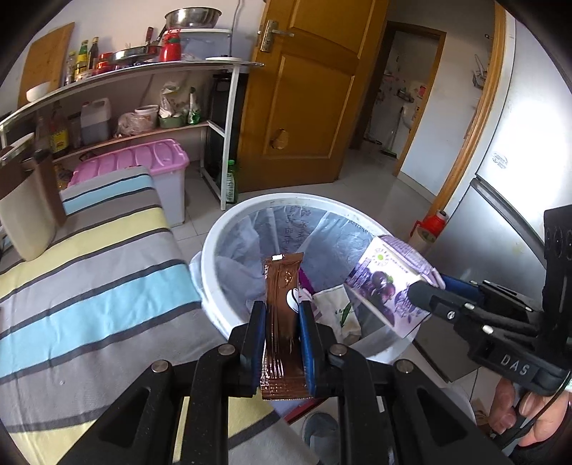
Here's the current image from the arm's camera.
### How far into the scene is pixel (x=188, y=207), counting from the camera?
[a] 105.3 cm
[b] 56.4 cm
a

### Estimate depth: pixel (x=196, y=309).
[a] 16.1 cm
[b] 3.2 cm
[c] 5.5 cm
[d] 9.4 cm
a

### What's the z-distance of pixel (x=261, y=347) from the camera?
[a] 3.9 cm
[b] 8.7 cm
b

### Work out how far pixel (x=203, y=215) is from the camera's viewpoint.
[a] 58.2 cm
[b] 33.0 cm
[c] 18.8 cm
[d] 102.7 cm
d

